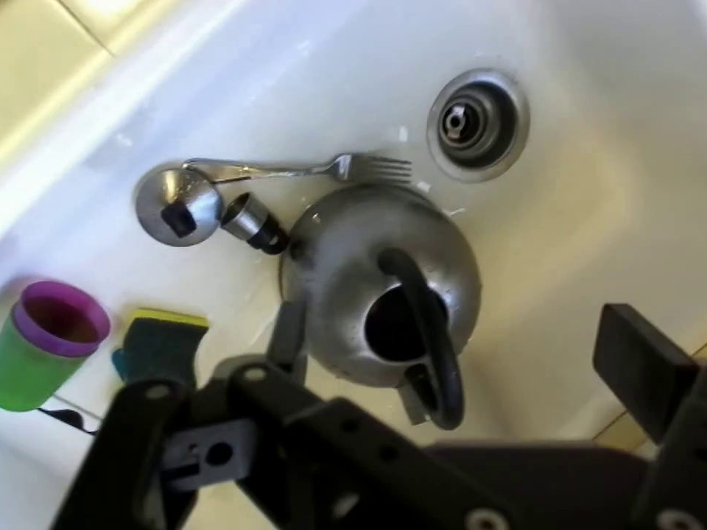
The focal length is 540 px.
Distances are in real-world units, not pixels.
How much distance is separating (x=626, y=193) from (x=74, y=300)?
576 millimetres

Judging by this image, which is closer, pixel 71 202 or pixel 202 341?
pixel 71 202

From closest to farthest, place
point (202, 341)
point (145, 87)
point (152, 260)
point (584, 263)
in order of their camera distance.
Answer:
point (145, 87) < point (152, 260) < point (202, 341) < point (584, 263)

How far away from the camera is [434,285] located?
1.434 ft

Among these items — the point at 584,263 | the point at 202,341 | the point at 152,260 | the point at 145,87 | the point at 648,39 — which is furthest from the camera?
the point at 584,263

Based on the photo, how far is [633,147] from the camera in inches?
21.80

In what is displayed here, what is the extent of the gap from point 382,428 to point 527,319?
56.1 cm

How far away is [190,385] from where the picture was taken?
0.542 metres

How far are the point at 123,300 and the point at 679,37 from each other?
1.723 feet

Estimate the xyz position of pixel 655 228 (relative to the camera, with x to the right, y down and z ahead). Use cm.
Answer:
(32.2, -3.9, 57.9)

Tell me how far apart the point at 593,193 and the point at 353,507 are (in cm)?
58.7

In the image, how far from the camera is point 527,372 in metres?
0.584

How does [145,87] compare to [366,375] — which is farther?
[366,375]

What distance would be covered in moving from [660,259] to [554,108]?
0.629 feet

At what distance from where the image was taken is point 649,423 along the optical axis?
0.134m

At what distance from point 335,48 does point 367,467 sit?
0.455m

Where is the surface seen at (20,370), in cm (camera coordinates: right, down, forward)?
(-27.8, 8.8, 44.9)

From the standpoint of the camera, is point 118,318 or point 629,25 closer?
point 629,25

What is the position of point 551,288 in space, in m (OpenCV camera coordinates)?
(0.225, 0.026, 0.615)

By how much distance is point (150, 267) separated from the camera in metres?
0.510

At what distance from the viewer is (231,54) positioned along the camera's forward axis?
45.4 cm

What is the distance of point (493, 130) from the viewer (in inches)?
22.09

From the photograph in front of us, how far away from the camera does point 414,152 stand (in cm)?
53.3
